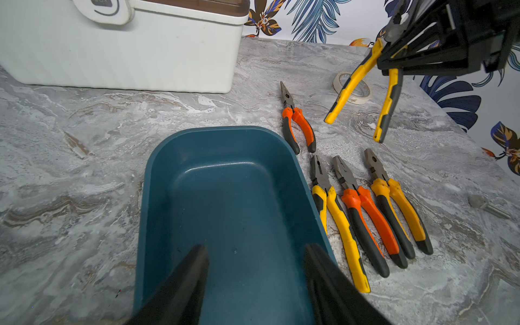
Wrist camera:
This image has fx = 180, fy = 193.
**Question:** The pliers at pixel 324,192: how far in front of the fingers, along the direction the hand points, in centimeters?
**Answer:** About 14.6 cm

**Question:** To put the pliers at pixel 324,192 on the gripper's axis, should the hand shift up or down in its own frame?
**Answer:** Down

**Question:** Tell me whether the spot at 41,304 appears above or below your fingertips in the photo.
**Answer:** Below

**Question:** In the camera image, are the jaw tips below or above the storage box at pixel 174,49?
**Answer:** Below

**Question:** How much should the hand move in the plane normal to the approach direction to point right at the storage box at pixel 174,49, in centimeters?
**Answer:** Left by 11.3 cm, then up by 9.4 cm

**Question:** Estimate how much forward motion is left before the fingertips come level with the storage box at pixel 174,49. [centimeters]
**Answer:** About 22.1 cm

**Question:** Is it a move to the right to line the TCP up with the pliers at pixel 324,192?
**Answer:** Yes

